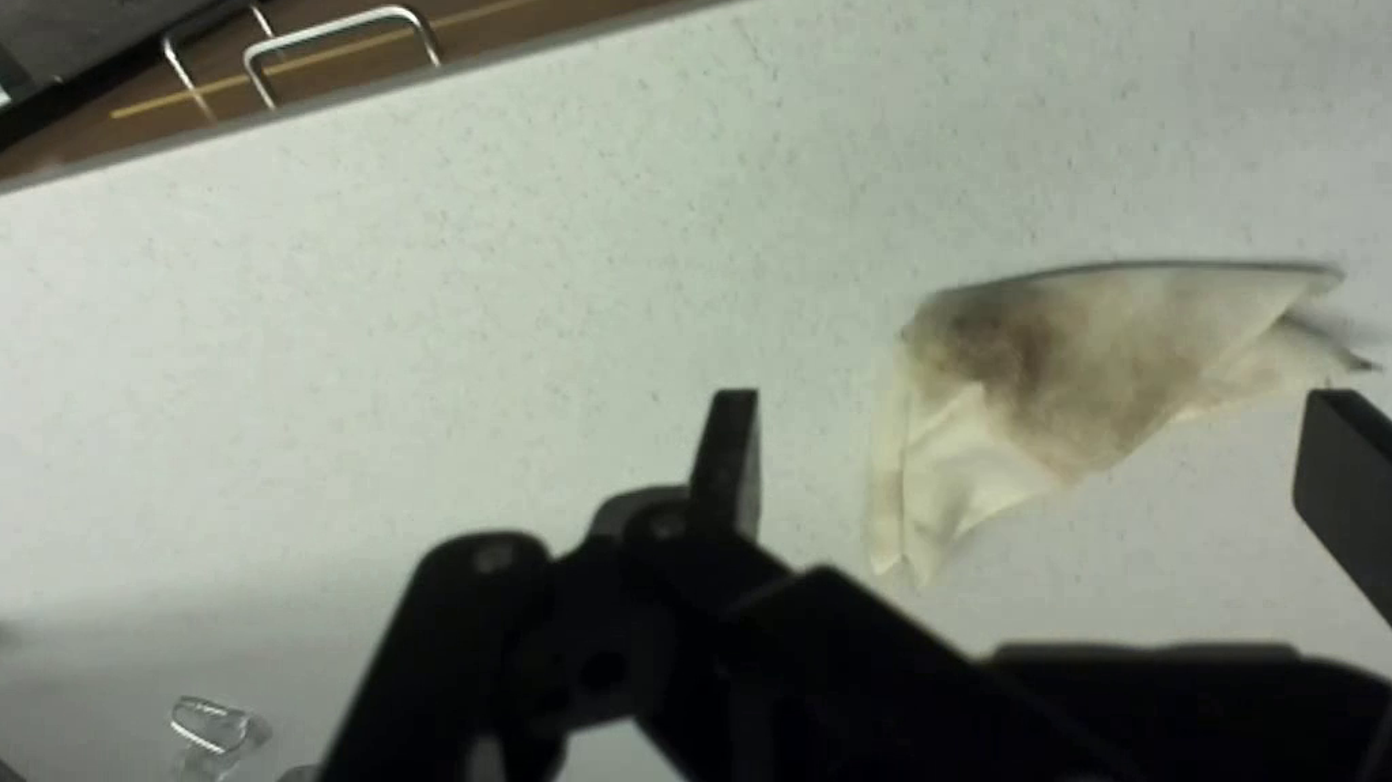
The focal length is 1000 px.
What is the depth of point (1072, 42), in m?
0.385
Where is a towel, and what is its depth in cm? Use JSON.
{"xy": [1086, 361], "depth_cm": 42.4}
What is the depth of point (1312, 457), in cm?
15.7
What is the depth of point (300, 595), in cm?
59.9
